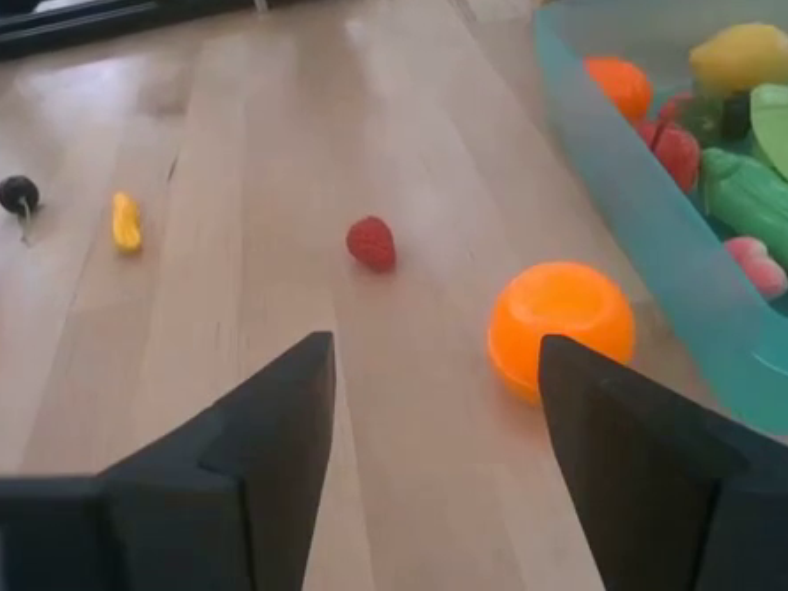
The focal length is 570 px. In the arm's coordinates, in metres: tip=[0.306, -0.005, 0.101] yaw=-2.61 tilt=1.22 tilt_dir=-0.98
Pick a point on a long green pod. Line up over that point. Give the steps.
Long green pod: at (783, 211)
Going straight down, the gripper lands at: (481, 587)
Offset right in the picture ≈ 0.146 m
Offset up in the picture ≈ 0.128 m
Picture right, in the arm's axes = (cos(yaw), sin(yaw)) = (cos(-2.61), sin(-2.61)) = (-0.862, -0.507)
Picture up, in the arm's axes = (-sin(yaw), cos(yaw)) = (0.507, -0.862)
Move = offset right × picture right + offset up × picture up = 0.146 × (-0.862, -0.507) + 0.128 × (0.507, -0.862) = (-0.061, -0.184) m
New position = tip + move = (0.306, -0.005) + (-0.061, -0.184) = (0.245, -0.189) m
Length of the move = √((-0.061)² + (-0.184)²) = 0.194 m
Lined up to begin with (within 0.02 m)? 0.194 ≥ 0.02, so no
